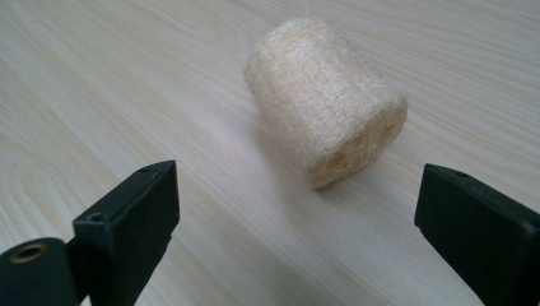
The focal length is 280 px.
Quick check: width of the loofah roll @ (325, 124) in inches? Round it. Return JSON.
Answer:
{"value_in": 2}
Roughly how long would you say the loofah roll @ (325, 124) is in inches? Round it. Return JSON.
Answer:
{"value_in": 3}
